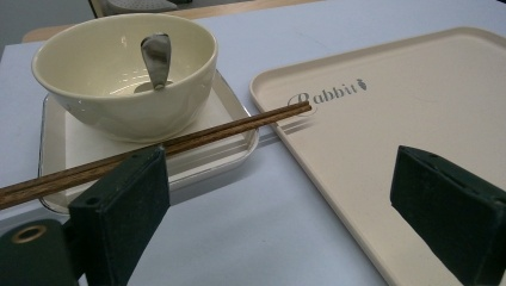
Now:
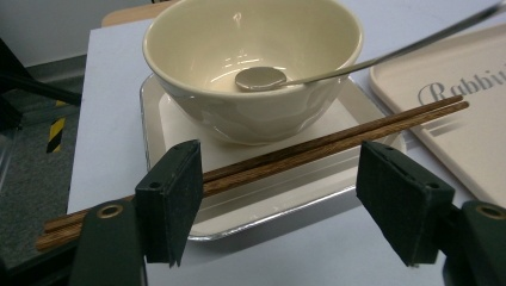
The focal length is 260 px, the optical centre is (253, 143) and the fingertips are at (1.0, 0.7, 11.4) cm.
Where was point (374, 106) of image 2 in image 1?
[243, 110]
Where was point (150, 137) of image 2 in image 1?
[48, 138]
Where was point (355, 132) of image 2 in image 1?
[219, 129]
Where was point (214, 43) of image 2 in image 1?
[109, 62]
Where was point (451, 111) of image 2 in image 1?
[297, 112]
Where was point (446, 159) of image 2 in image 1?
[294, 152]
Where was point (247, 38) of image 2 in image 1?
[135, 57]
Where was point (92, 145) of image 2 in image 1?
out of view
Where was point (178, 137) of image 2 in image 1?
[78, 140]
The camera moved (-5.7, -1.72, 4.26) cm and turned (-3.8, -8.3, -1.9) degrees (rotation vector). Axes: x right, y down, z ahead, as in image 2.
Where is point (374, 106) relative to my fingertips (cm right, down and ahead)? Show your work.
Match in image 1: (243, 110)
Lens distortion: small
Without the rotation = (243, 110) rotated by (3.8, 8.3, 1.9) degrees = (282, 92)
Shift in x = 282 - 374 = -92 px
Pixels from centre = 282 - 253 = 29 px
Depth = (focal length × move right - pixels from centre × move ahead) / shift = (260 × (-5.7) - 29 × 4.26) / (-92) = (-1482 - 123.54) / (-92) = -1605.54 / (-92) = 17.5 cm
Right of the camera = (x - centre x) × depth / focal length = (374 - 253) × 17.5 / 260 = 8.1 cm
Down from the camera = (y - centre y) × depth / focal length = (106 - 143) × 17.5 / 260 = -2.5 cm
Offset = (right, down, depth) - fingertips = (8.1, -2.5, 17.5) - (1.0, 0.7, 11.4) = (7.1, -3.2, 6.1) cm
If I closed now, would that point be between the fingertips? no
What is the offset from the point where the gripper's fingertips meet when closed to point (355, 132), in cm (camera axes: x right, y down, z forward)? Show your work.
Match in image 1: (219, 129)
Lens distortion: small
Without the rotation = (219, 129) rotated by (3.8, 8.3, 1.9) degrees = (258, 111)
Shift in x = 258 - 355 = -97 px
Pixels from centre = 258 - 253 = 5 px
Depth = (focal length × move right - pixels from centre × move ahead) / shift = (260 × (-5.7) - 5 × 4.26) / (-97) = (-1482 - 21.3) / (-97) = -1503.3 / (-97) = 15.5 cm
Right of the camera = (x - centre x) × depth / focal length = (355 - 253) × 15.5 / 260 = 6.1 cm
Down from the camera = (y - centre y) × depth / focal length = (132 - 143) × 15.5 / 260 = -0.7 cm
Offset = (right, down, depth) - fingertips = (6.1, -0.7, 15.5) - (1.0, 0.7, 11.4) = (5.1, -1.4, 4.1) cm
If I closed now, would that point be between the fingertips? no
